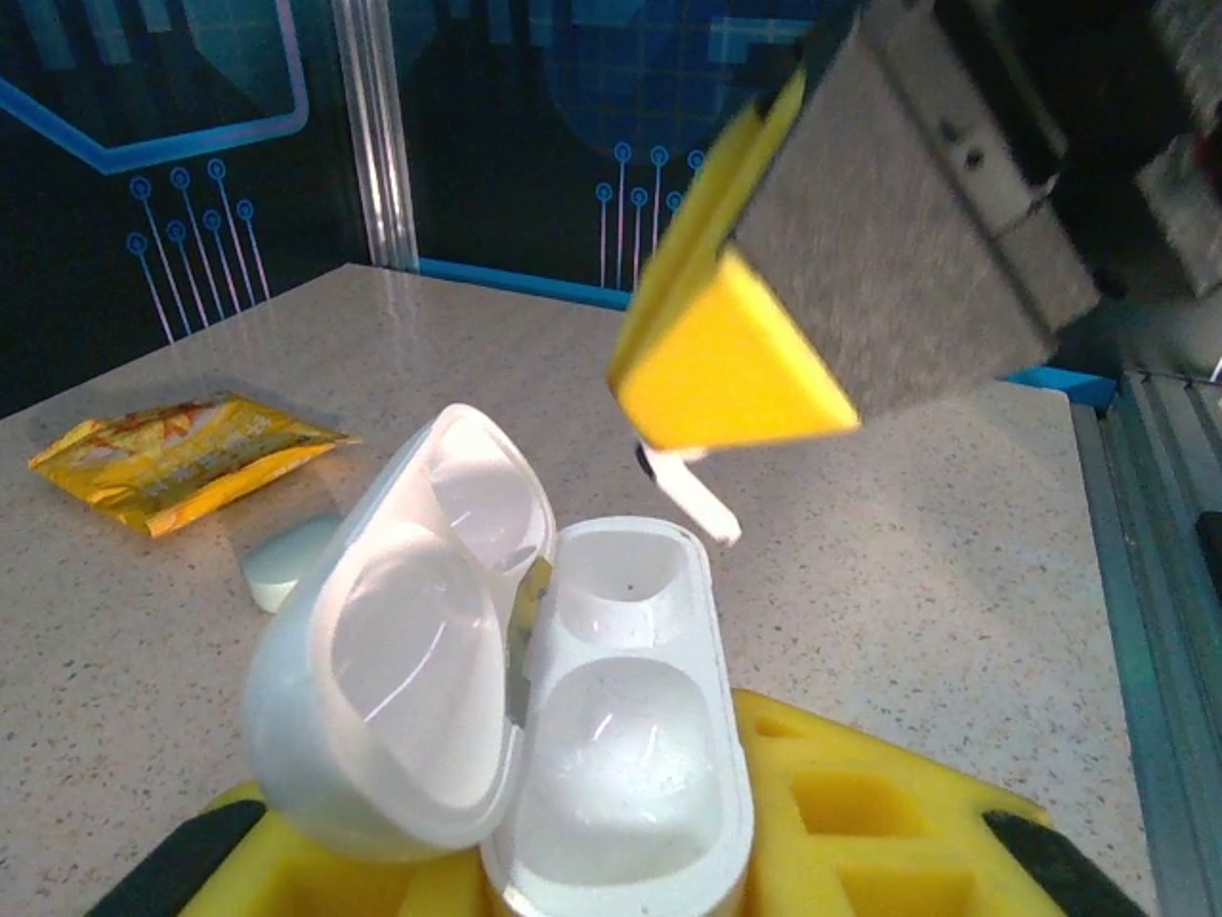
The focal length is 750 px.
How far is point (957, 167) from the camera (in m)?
0.11
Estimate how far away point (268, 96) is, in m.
0.67
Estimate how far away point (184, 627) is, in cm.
36.0
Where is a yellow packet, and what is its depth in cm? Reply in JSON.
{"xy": [155, 469], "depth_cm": 44.6}
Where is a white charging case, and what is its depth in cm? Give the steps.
Pixel: (440, 705)
Edge pixels: (305, 573), (751, 828)
Size in the image = √((751 − 305)² + (828 − 573)²) = 514 px
Real size ≈ 3.9 cm
Distance from the camera = focal length × real size / size in the image = 750 × 3.9 / 514 = 5.7 cm
